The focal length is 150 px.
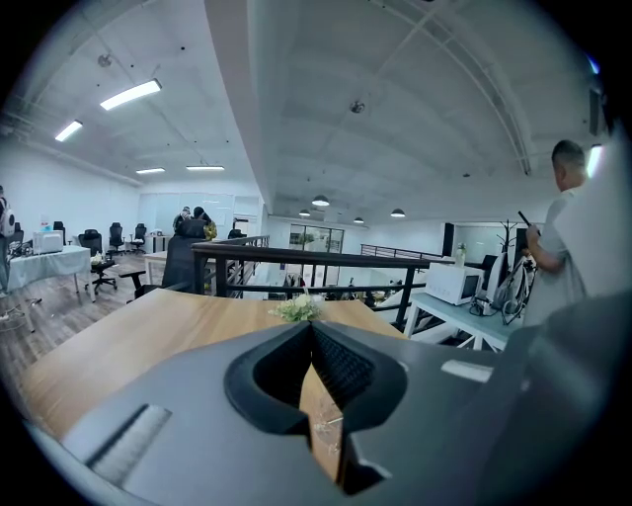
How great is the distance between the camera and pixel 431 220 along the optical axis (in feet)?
17.64

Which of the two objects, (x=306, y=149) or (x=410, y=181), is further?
(x=410, y=181)

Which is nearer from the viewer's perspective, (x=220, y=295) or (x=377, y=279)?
(x=220, y=295)

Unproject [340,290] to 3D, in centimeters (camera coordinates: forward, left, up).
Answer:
(101.6, -17.9, -27.4)

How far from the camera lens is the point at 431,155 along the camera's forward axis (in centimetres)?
297.0

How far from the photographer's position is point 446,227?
4.90 meters

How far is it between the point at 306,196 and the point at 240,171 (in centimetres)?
336.5

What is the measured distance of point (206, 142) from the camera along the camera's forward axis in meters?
3.27

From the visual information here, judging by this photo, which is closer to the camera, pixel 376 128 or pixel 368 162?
pixel 376 128

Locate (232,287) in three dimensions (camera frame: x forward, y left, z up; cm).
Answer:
(81.5, 49.4, -21.7)

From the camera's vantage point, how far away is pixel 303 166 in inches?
184.32

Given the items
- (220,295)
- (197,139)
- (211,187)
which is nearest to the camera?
(220,295)

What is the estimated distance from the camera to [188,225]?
1097 millimetres

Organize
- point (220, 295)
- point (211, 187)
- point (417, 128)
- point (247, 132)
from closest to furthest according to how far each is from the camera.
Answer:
point (220, 295)
point (247, 132)
point (417, 128)
point (211, 187)

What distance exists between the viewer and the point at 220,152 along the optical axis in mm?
3912

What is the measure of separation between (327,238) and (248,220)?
3.85m

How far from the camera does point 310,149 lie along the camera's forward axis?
373.3 centimetres

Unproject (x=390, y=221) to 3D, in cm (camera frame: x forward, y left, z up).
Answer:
(670.8, -368.6, 142.2)

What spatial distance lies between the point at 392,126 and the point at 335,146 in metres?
1.57

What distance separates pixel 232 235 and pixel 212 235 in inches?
29.66

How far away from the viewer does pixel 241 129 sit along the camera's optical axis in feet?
3.94

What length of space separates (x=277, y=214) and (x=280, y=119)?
4736 millimetres

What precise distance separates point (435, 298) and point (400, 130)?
3.51 meters
